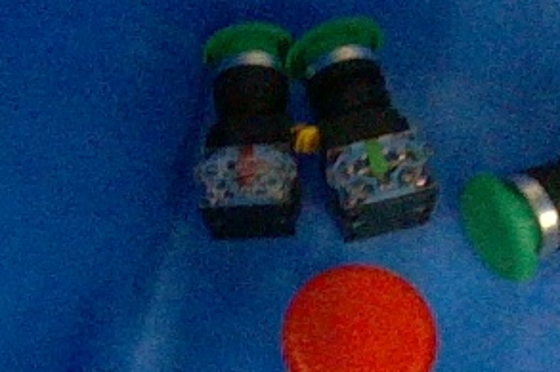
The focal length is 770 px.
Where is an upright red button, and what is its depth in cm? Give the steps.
Location: (356, 340)
Edges: (281, 340), (438, 340)
Size in pixels = 438 - 281 = 157 px
Actual size ~ 4.0 cm
Depth = focal length * actual size / size in pixels = 770 * 4.0 / 157 = 19.6 cm
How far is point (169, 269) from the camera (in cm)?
29.3
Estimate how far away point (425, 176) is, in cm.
26.3
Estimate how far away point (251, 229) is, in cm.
28.6
